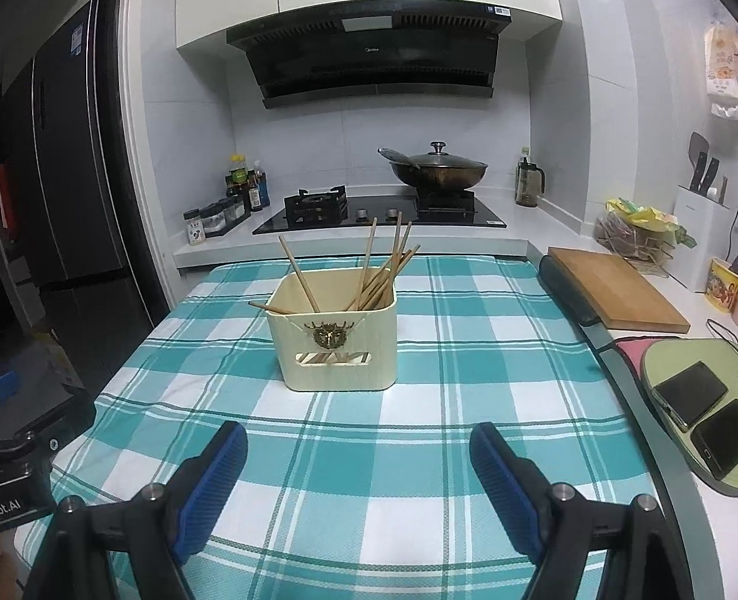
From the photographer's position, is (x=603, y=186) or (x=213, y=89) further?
(x=213, y=89)

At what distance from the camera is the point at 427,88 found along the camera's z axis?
104.2 centimetres

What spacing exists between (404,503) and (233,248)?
803 mm

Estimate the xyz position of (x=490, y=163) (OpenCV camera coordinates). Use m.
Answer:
(0.510, -0.584, 1.221)

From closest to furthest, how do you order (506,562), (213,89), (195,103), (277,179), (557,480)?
(506,562) → (557,480) → (195,103) → (213,89) → (277,179)

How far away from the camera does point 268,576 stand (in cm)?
20.7

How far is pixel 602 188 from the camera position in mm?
754

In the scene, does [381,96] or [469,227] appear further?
[381,96]

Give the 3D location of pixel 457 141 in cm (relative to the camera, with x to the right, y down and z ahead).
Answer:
(36.3, -66.0, 119.5)

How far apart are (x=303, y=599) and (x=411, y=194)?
1.329 m

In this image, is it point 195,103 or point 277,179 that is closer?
point 195,103

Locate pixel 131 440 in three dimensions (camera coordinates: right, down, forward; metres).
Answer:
(-0.342, 0.192, 0.341)

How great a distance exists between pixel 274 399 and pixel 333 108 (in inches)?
47.03

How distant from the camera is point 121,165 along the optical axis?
2.205 feet

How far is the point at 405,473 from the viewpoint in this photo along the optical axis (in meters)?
0.313

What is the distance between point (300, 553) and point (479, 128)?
1.424m

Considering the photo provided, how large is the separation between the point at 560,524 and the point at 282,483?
31.7 centimetres

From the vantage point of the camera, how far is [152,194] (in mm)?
765

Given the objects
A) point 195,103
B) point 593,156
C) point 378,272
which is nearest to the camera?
point 378,272

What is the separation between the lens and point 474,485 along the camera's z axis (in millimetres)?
289

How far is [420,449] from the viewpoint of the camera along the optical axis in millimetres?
340

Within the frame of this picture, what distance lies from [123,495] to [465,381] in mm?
491

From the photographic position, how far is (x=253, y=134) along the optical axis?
48.64 inches
